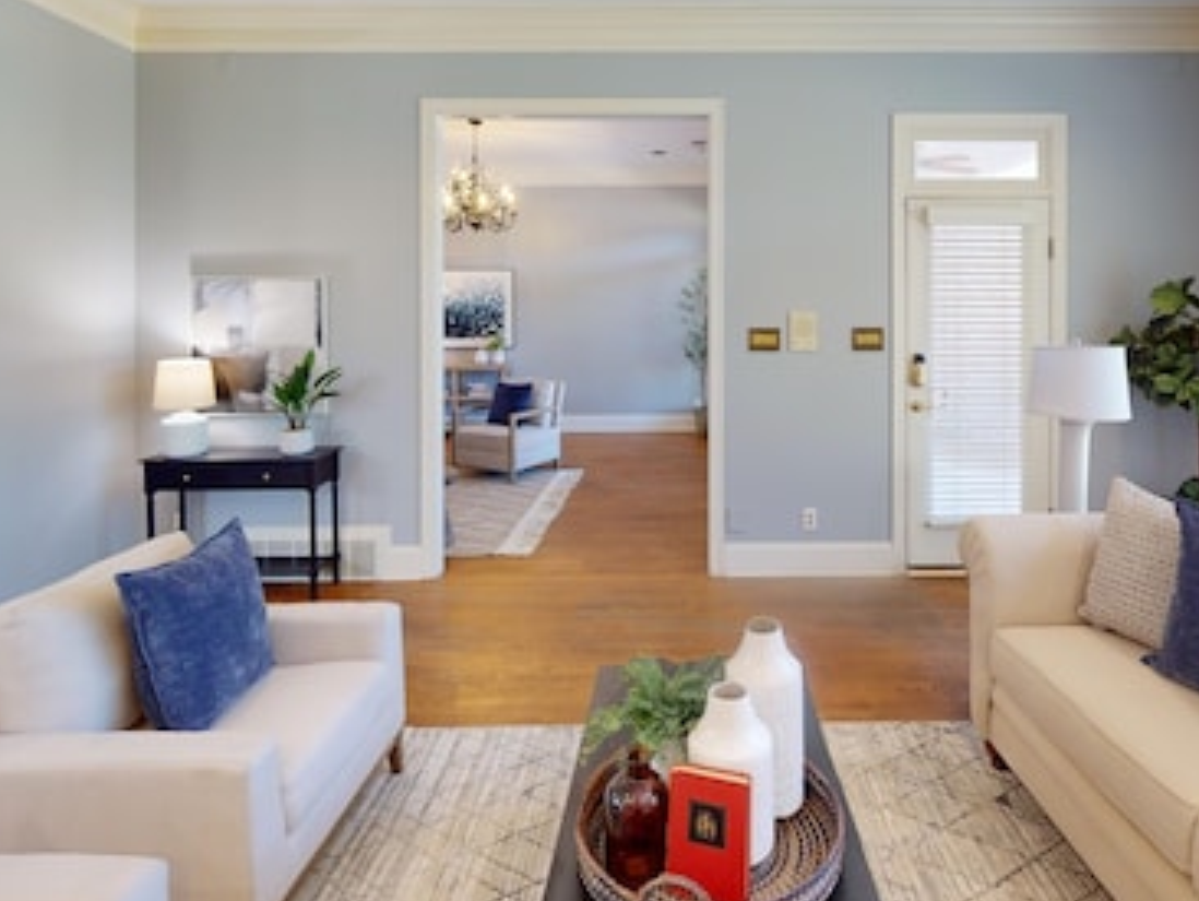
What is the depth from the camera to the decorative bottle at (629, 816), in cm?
137.3
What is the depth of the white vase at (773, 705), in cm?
148.5
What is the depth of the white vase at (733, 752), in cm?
134.2
